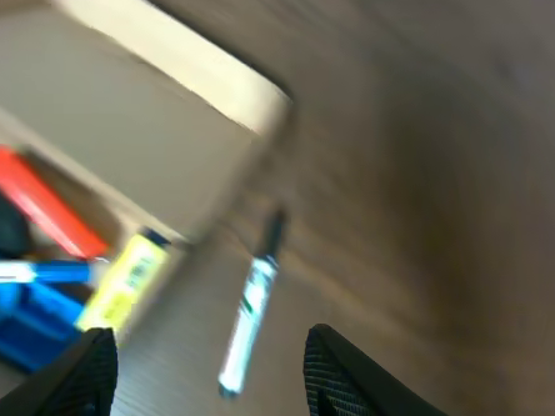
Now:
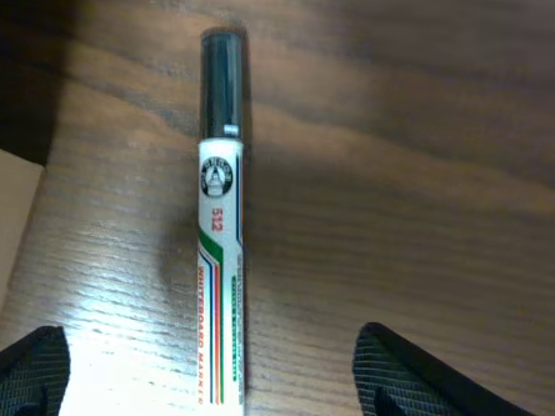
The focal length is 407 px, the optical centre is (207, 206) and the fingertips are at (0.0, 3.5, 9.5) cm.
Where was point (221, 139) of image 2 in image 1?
[264, 260]
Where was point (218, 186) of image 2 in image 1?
[258, 281]
